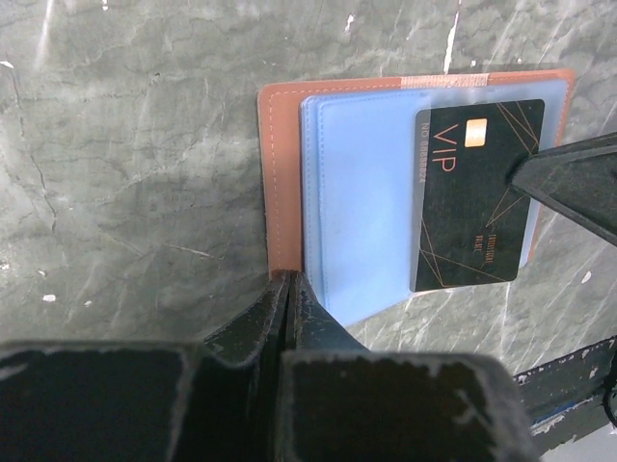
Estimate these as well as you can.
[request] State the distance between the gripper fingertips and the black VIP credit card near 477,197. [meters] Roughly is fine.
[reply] approx 0.08 meters
